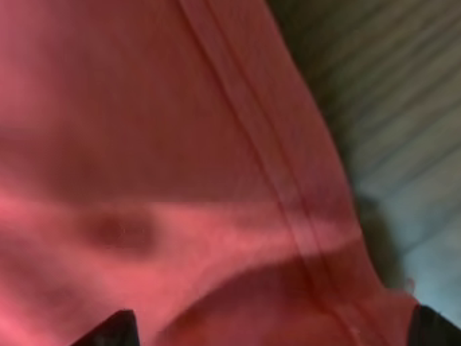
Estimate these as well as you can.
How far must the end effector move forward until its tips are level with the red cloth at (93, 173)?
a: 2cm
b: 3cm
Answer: b
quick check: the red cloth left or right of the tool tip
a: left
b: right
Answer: a
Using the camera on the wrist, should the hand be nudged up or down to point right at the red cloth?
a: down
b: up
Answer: b
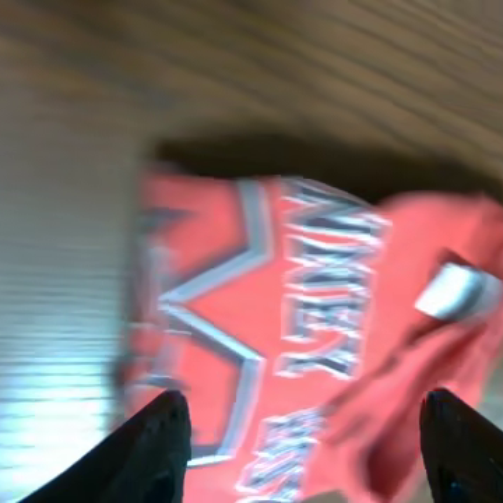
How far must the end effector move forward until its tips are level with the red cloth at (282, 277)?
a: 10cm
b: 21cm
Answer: a
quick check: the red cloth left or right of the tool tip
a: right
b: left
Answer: b
